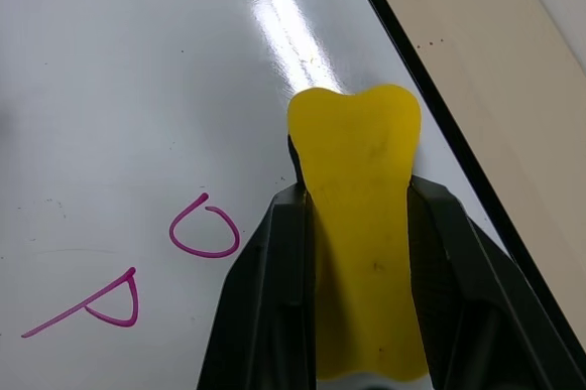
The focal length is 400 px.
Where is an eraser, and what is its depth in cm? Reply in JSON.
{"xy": [357, 220], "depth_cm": 9.1}
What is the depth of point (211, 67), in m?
0.125
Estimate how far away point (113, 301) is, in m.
0.118
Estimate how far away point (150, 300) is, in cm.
11.8
